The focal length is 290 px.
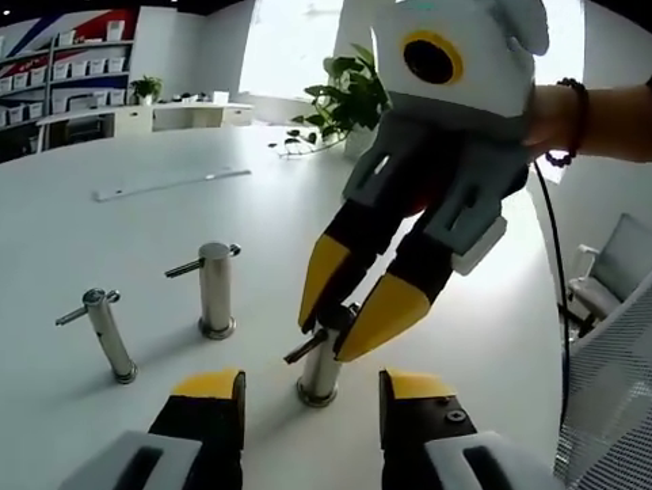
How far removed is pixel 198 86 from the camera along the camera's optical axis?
440.2cm

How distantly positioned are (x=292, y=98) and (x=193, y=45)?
2805 mm

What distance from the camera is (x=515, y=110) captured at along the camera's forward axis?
0.295 ft

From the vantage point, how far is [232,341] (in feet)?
0.600

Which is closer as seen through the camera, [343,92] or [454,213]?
[454,213]

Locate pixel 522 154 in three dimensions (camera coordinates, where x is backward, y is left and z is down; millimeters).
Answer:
(-109, -95, -43)

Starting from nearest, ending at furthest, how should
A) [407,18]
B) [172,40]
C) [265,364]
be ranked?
[407,18] < [265,364] < [172,40]

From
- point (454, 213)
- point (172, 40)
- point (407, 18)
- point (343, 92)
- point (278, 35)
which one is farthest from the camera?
point (172, 40)

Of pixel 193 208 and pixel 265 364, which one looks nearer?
pixel 265 364

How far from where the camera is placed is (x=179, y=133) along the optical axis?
85.6cm

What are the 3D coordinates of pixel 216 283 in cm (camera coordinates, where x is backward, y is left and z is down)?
(-16.2, 6.6, 2.3)

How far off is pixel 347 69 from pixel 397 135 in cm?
73.3

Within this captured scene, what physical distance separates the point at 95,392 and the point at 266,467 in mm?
110

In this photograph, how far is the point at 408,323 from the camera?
0.384 feet

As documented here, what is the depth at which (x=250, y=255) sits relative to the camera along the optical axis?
0.925 ft

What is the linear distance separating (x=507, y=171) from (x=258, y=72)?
14.384 ft

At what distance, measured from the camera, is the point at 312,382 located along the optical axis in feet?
0.481

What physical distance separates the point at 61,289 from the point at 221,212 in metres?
0.226

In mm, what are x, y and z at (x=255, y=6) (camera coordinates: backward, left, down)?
(-3182, 1002, -3700)

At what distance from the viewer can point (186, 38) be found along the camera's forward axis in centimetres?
379.1

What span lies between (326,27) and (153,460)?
3780 mm

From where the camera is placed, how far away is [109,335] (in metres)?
0.111

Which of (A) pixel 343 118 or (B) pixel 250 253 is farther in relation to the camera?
(A) pixel 343 118
